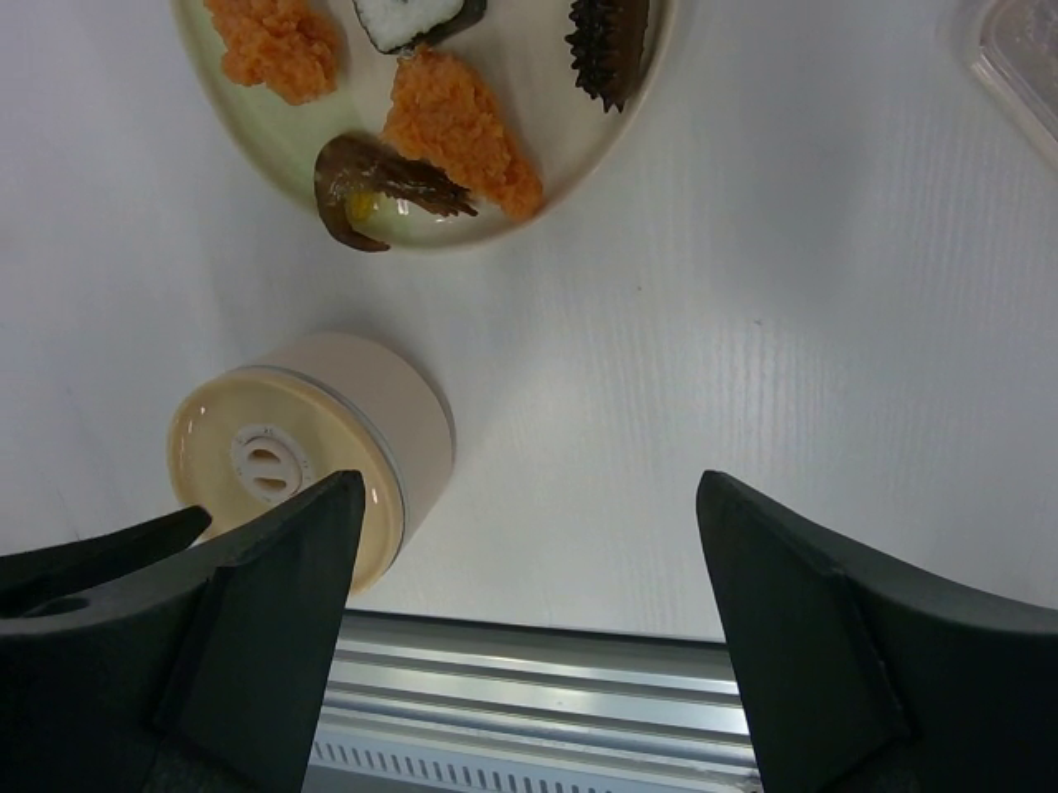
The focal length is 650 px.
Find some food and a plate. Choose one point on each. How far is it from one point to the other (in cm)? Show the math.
Food: pixel (281, 45), depth ≈ 23.4 cm
Plate: pixel (519, 50), depth ≈ 24.3 cm
Gap in the image plane ≈ 8.7 cm
Depth gap = 24.3 - 23.4 = 0.9 cm
Distance = √(gap in the image plane² + depth gap²) = √(8.7² + 0.9²) = 8.7 cm
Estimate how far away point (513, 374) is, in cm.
30.9
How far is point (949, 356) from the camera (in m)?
0.253
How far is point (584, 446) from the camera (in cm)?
31.5
